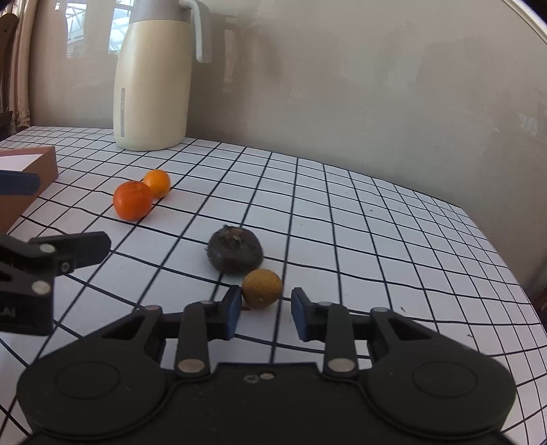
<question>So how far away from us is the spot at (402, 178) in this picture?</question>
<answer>46.4 cm</answer>
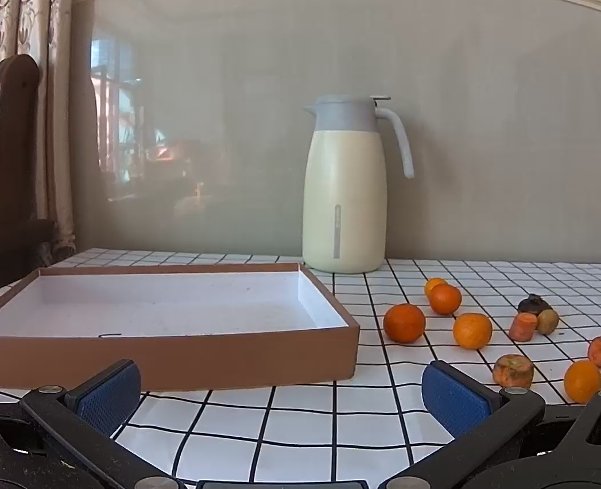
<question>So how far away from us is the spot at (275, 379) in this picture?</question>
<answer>32.6 cm</answer>
